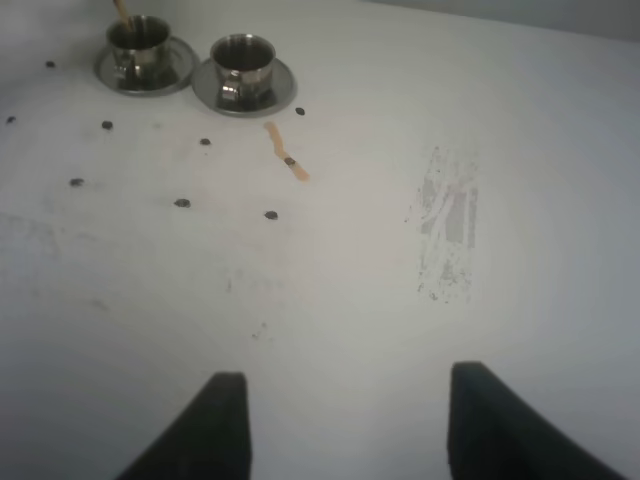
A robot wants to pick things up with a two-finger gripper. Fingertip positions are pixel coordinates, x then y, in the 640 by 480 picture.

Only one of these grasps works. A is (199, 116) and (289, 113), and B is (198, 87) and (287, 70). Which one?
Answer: B

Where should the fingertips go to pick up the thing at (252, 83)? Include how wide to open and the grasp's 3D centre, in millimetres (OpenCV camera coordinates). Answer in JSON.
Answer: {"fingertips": [[200, 78], [285, 78]], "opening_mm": 80, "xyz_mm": [-75, -156, 584]}

